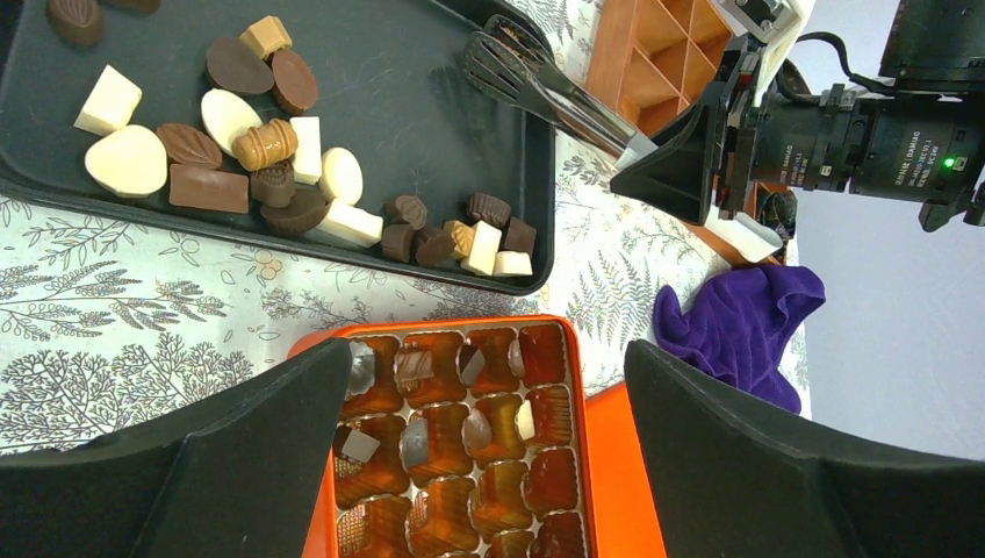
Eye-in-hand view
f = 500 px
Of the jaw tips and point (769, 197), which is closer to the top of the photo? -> point (769, 197)
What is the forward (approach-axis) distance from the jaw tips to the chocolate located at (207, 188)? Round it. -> 0.12 m
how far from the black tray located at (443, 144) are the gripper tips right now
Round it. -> 0.26 m
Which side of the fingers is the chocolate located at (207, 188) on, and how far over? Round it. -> 0.15 m left
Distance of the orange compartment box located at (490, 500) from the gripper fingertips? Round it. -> 0.21 m
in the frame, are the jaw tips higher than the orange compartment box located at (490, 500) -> yes
